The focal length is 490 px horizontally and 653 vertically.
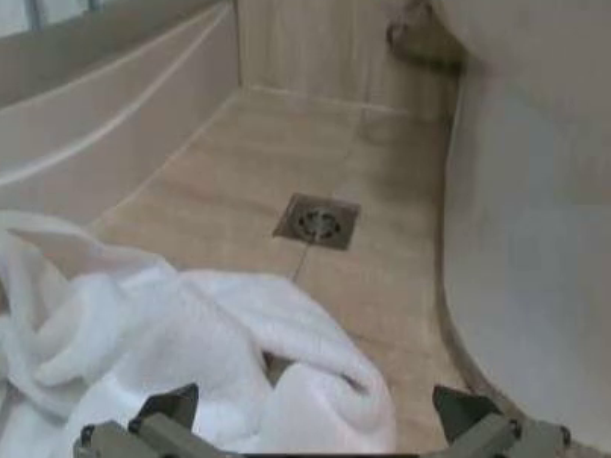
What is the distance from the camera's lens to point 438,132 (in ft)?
3.048

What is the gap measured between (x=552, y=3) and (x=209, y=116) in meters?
0.734

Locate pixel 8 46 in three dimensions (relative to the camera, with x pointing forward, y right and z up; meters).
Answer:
(0.549, -0.340, 0.157)

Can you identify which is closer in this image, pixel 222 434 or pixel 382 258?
pixel 222 434

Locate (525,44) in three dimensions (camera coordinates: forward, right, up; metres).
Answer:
(0.328, 0.145, 0.092)

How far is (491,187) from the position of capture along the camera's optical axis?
1.382 ft

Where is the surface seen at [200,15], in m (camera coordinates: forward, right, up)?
(0.909, -0.195, 0.298)

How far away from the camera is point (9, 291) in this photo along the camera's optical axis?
1.308 ft

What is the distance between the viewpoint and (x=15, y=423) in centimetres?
41.1

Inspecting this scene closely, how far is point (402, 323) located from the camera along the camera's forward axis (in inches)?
22.07

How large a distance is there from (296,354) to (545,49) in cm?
23.1

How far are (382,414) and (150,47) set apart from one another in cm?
58.7

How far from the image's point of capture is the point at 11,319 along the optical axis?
403 mm

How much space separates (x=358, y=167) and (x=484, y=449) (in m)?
0.699

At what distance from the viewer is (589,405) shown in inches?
16.23

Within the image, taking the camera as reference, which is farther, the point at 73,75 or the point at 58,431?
the point at 73,75

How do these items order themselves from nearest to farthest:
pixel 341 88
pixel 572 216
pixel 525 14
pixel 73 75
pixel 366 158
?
1. pixel 525 14
2. pixel 572 216
3. pixel 73 75
4. pixel 366 158
5. pixel 341 88

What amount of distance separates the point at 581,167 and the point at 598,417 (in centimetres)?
17.1

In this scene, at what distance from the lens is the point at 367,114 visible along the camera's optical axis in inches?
38.35

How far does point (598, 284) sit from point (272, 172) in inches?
20.38

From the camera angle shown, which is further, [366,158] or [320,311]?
[366,158]

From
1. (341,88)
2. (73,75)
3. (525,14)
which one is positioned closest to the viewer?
(525,14)

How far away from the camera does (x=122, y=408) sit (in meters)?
0.359
